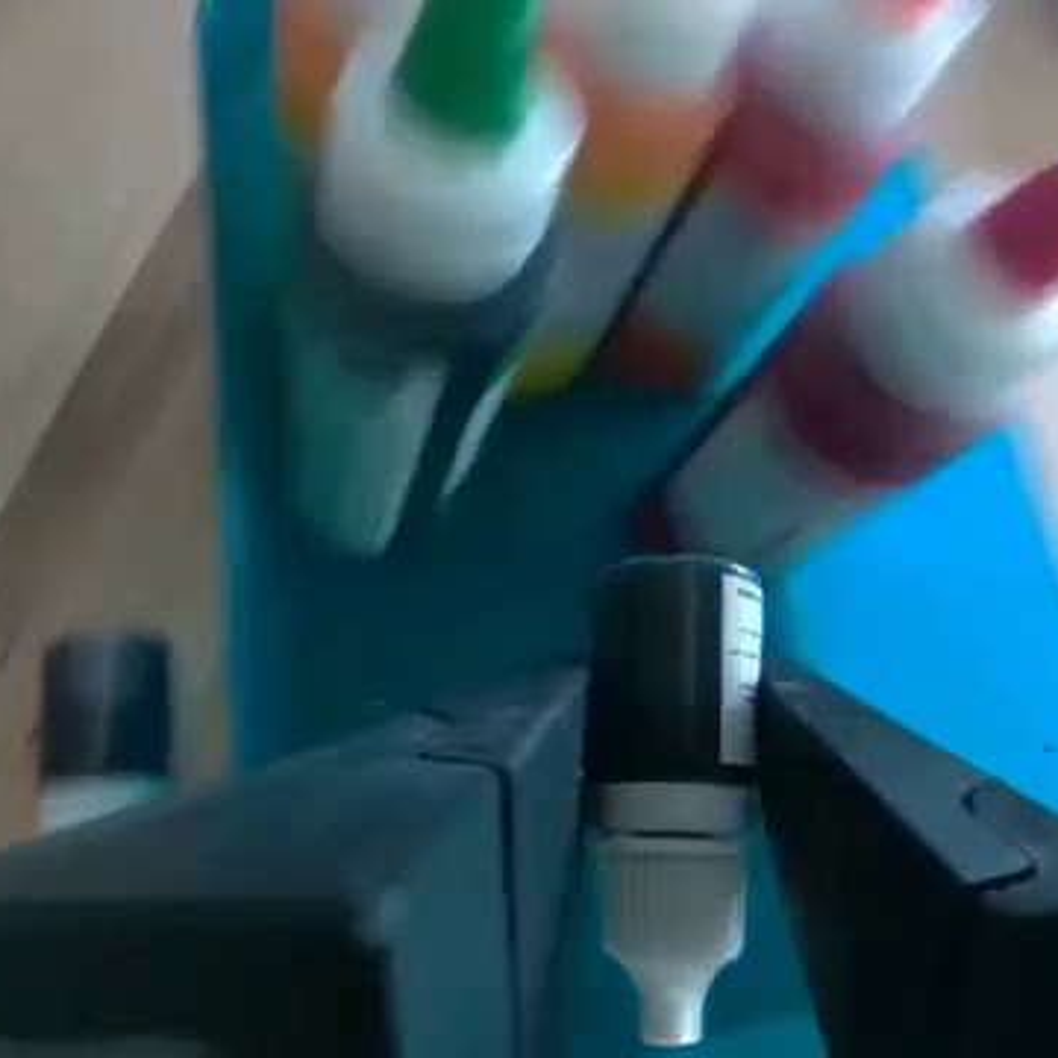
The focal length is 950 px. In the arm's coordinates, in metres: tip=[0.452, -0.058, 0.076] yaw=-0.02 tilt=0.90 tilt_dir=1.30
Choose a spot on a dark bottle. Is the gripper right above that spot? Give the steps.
Dark bottle: pixel (674, 721)
Where the gripper would land: (685, 690)
Gap right in the image ≈ -0.005 m
Gap up in the image ≈ -0.006 m
Image right, in the arm's axes = (cos(yaw), sin(yaw)) = (cos(-0.02), sin(-0.02)) = (1.000, -0.020)
Image up, in the arm's axes = (-sin(yaw), cos(yaw)) = (0.020, 1.000)
Move = gap right × image right + gap up × image up = -0.005 × (1.000, -0.020) + (-0.006) × (0.020, 1.000) = (-0.005, -0.006) m
New position = tip + move = (0.452, -0.058) + (-0.005, -0.006) = (0.447, -0.064) m
Distance to move = √((-0.005)² + (-0.006)²) = 0.008 m
Lined up (within 0.02 m)? 0.008 < 0.02, so yes
